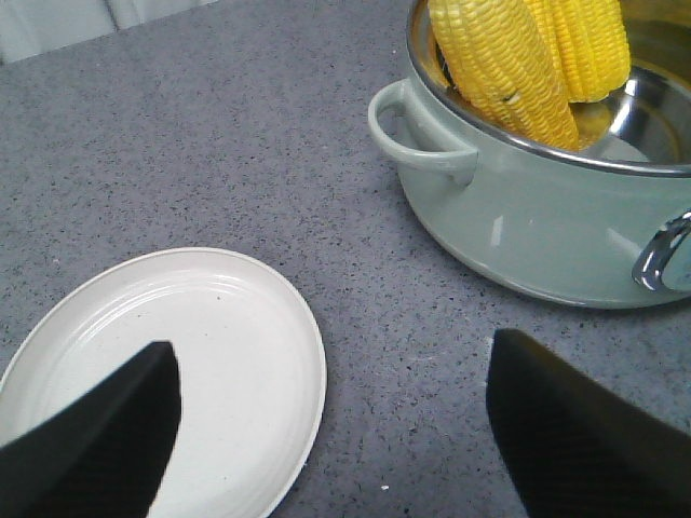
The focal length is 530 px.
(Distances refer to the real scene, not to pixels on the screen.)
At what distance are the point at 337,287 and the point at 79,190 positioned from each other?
0.820ft

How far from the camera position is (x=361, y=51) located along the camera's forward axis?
553mm

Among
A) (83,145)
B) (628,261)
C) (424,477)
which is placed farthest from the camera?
(83,145)

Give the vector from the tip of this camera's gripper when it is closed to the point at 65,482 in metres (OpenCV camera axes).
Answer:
(-0.035, 0.002, -0.051)

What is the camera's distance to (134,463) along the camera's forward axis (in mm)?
92

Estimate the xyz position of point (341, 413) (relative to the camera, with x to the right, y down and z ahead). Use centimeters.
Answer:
(0.5, 10.7, 32.4)

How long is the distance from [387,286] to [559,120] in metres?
0.15

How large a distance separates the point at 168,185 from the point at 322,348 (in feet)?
0.73

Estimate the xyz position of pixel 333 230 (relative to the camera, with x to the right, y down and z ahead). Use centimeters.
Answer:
(0.0, -0.5, 41.2)

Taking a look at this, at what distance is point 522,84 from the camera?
274mm

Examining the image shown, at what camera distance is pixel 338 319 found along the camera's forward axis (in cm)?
36.4

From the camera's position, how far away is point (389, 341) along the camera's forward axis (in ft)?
1.15

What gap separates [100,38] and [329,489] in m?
0.55

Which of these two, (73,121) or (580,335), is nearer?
(580,335)

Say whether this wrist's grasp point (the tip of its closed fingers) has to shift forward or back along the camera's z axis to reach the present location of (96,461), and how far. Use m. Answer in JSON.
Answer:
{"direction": "back", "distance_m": 0.042}

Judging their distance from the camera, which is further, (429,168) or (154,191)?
(154,191)

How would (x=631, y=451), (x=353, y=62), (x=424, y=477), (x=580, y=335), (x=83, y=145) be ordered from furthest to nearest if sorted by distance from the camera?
(x=353, y=62), (x=83, y=145), (x=580, y=335), (x=424, y=477), (x=631, y=451)

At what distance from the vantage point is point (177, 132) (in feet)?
1.65

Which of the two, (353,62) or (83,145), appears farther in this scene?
(353,62)

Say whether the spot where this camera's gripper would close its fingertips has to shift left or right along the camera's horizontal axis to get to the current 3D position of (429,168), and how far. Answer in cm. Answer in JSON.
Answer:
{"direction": "right", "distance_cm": 5.0}

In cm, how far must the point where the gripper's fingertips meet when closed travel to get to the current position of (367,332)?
23.9

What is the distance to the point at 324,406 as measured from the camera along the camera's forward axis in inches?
12.88

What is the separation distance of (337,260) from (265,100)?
0.676ft

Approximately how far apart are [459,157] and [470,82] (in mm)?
39

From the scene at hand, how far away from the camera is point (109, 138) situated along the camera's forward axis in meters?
0.51

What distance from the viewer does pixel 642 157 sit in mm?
381

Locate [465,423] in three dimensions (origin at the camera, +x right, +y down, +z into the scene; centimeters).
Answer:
(7.7, 10.9, 31.4)
